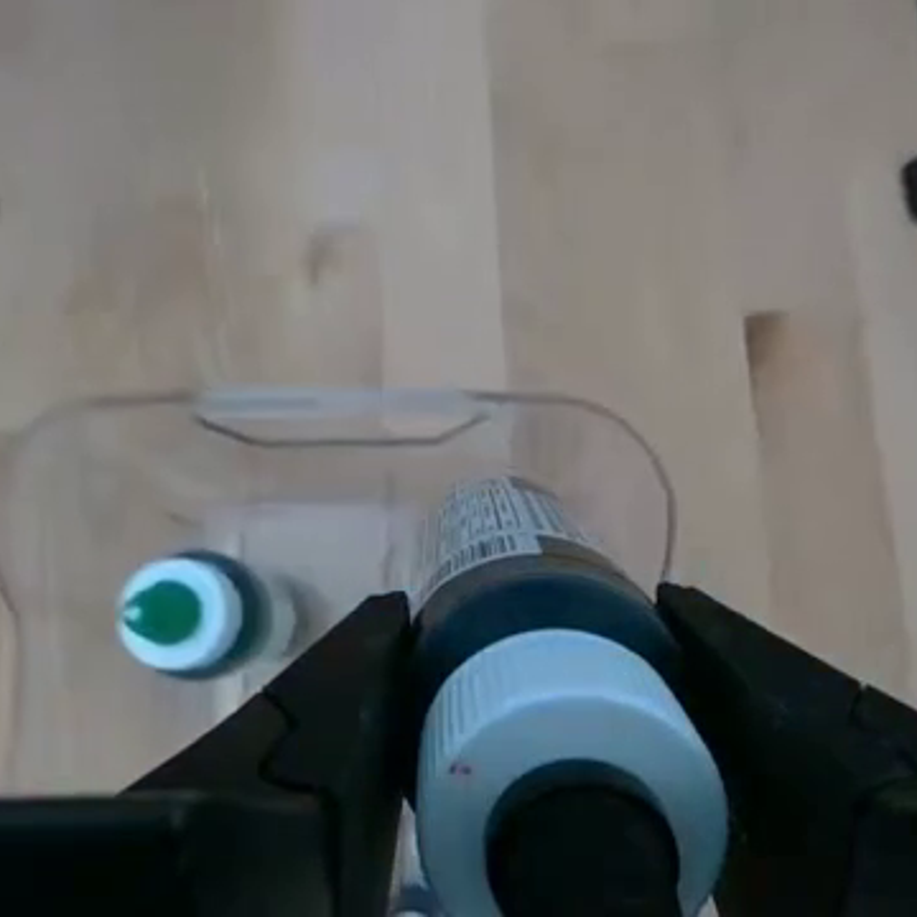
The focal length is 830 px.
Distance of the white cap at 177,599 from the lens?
20.5 cm

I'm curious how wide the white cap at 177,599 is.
3.0 cm

